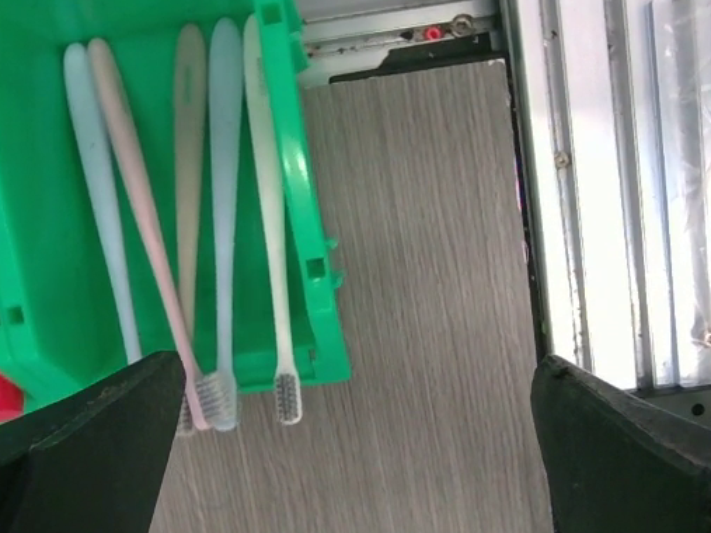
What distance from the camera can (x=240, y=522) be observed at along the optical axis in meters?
0.310

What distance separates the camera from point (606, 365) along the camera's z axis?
0.296 meters

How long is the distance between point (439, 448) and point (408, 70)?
18.5 centimetres

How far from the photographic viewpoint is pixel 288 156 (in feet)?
0.706

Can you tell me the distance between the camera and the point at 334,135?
11.41 inches

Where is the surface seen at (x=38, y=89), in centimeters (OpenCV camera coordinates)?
(-13.1, -7.3, 25.5)

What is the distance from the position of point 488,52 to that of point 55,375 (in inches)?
10.21

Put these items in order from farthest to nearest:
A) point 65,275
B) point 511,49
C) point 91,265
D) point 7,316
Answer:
point 511,49, point 91,265, point 65,275, point 7,316

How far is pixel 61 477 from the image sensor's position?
0.091 metres

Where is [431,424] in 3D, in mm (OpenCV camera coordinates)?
(38, 80, 303)

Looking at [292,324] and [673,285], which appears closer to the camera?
[292,324]

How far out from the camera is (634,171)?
0.287 m

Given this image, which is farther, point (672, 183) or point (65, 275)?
point (672, 183)

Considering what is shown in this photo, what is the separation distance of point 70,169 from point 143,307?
7.0cm

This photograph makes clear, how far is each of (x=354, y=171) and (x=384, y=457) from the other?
144 mm

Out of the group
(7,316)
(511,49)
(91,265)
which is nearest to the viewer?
(7,316)

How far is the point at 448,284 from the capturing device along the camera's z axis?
0.295m

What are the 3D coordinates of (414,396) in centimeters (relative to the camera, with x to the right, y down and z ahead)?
(3.0, 6.5, 30.1)

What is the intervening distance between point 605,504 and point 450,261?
196mm

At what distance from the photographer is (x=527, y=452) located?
0.303 metres

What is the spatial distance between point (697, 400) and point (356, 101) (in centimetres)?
21.9

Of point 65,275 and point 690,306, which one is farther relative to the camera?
point 690,306

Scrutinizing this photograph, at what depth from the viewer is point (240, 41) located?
10.84 inches
